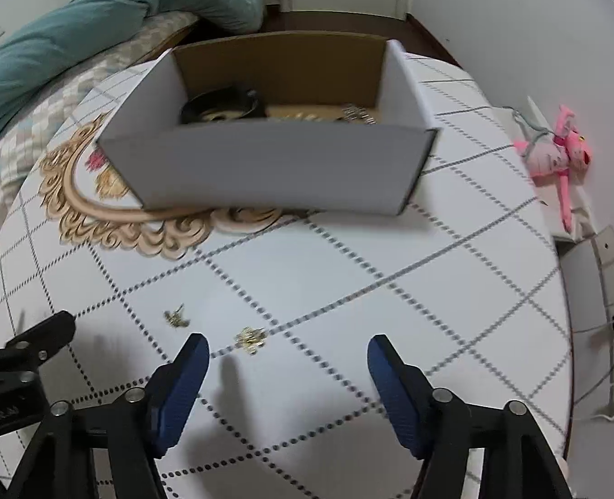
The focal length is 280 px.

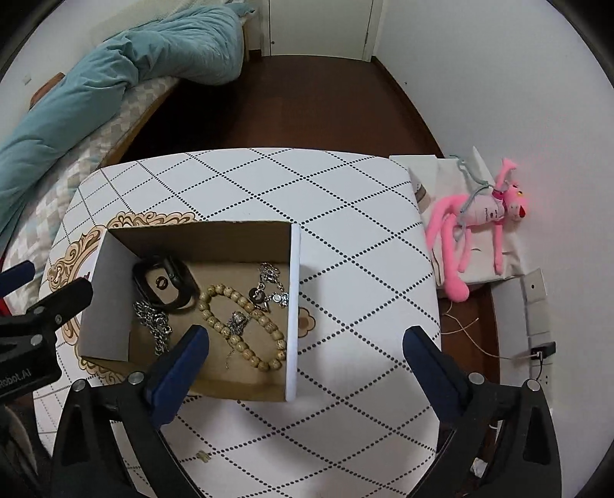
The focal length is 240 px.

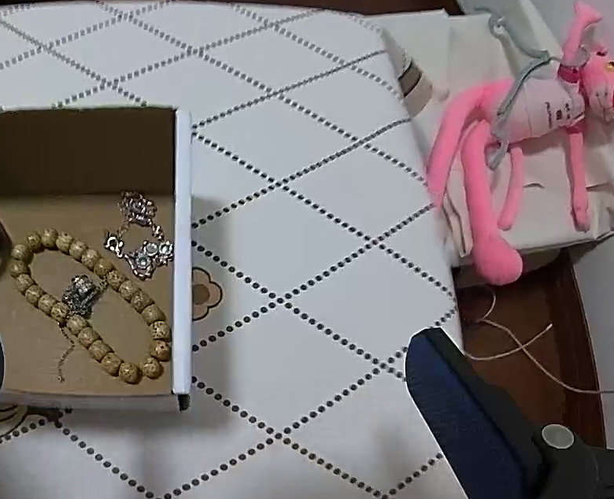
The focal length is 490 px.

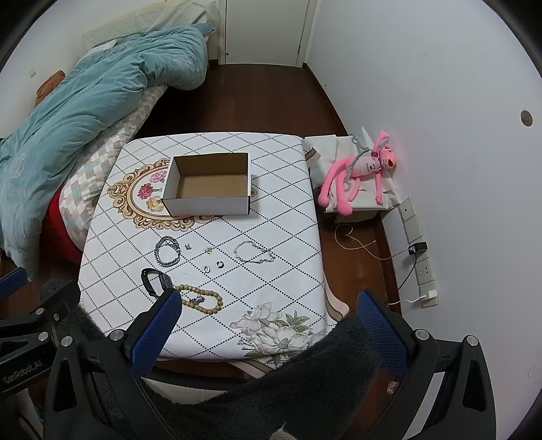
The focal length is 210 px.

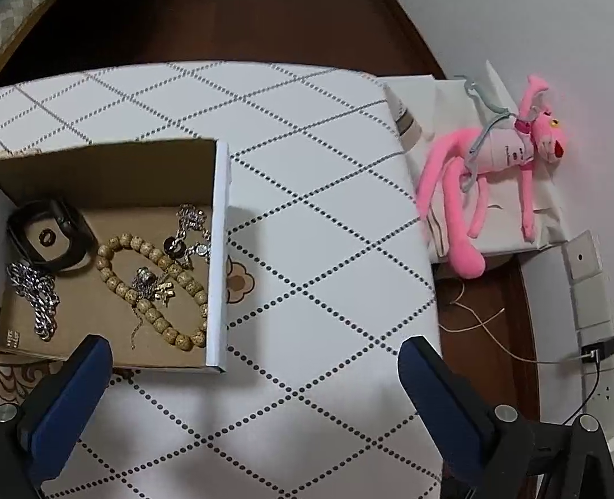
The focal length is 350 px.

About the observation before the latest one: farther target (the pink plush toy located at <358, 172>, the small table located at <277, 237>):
The pink plush toy.
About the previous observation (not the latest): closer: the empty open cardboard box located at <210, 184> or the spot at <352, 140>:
The empty open cardboard box located at <210, 184>.
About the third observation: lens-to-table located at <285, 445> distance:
8.6 inches.
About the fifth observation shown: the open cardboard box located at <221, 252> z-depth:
6.0 inches.
